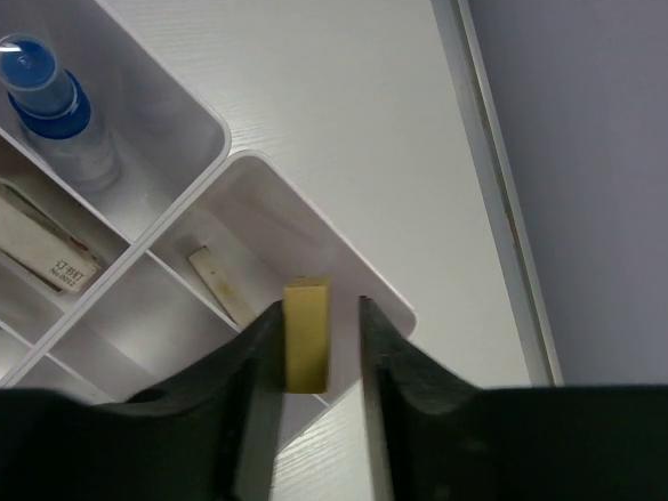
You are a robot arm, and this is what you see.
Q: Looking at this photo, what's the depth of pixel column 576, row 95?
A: 33cm
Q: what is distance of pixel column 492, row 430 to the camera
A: 3cm
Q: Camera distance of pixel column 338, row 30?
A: 32cm
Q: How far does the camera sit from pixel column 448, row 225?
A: 34cm
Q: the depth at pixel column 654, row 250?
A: 31cm
